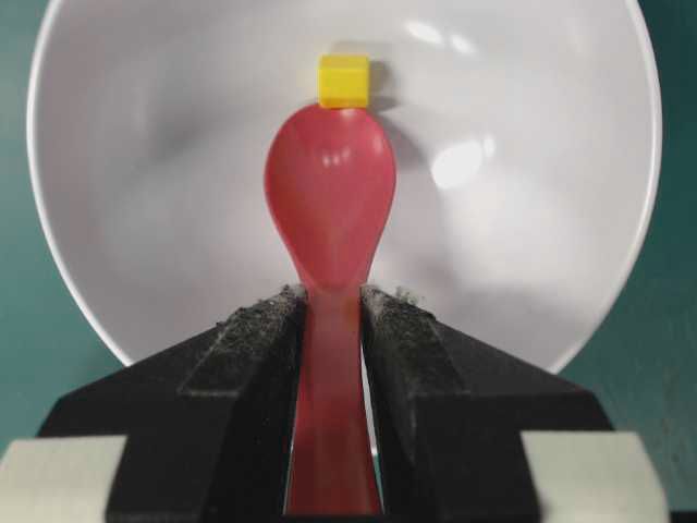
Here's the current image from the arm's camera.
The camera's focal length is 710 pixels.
### distance from camera to the bowl at pixel [131, 272]? No need to be exact.
202 millimetres

### Is the surface at [462, 264] in excess of 400 millimetres from the lens?
No

### How far away from the viewer does the surface at [655, 413] sit? No need to be exact.
245 millimetres

### How far away does the surface at [539, 428] sit from the point where this was shot? No need to be exact.
81 millimetres

### Estimate the depth separation of the surface at [638, 269] relative to the spoon at pixel [328, 195]. No need to be exact.
52 millimetres

